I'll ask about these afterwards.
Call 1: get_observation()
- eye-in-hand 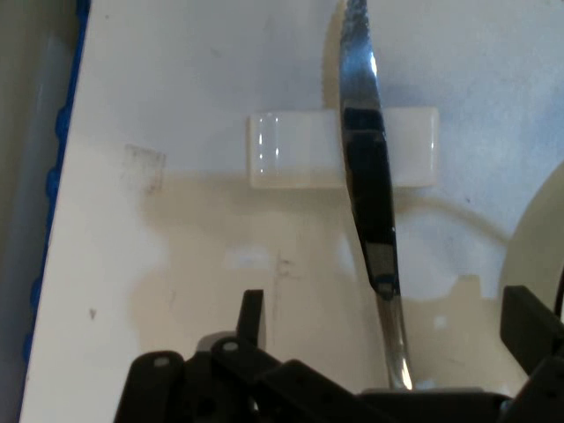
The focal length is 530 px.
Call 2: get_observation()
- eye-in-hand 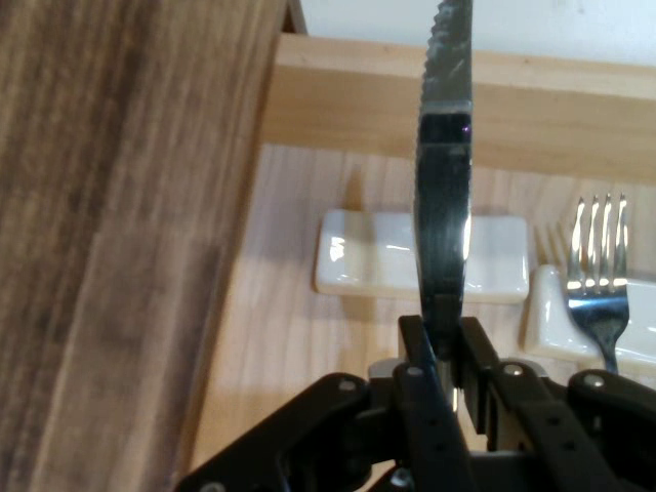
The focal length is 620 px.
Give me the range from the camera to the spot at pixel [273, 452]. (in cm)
Estimated at 11 cm.
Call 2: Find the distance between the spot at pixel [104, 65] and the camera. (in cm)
Its depth is about 25 cm.
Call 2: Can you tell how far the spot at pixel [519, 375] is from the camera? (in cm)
Close to 14 cm.
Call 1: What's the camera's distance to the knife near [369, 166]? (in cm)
About 20 cm from the camera.
